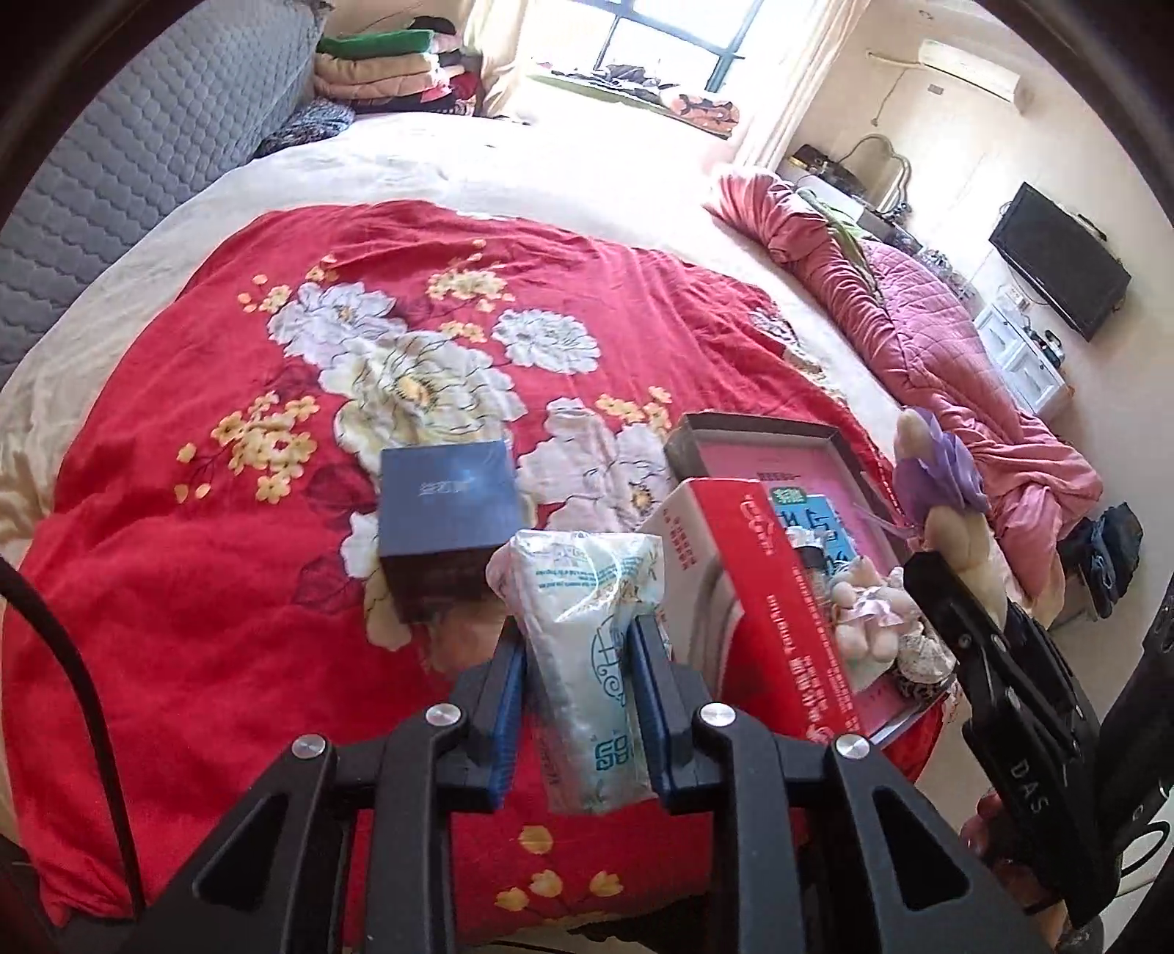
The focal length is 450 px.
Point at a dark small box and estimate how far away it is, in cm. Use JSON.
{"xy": [450, 508], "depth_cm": 21.9}
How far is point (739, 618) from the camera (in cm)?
20.4
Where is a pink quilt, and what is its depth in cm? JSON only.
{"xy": [919, 343], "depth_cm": 67.1}
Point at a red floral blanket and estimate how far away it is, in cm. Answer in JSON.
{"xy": [202, 555], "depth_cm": 20.4}
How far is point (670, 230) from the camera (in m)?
0.767
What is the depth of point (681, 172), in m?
1.260
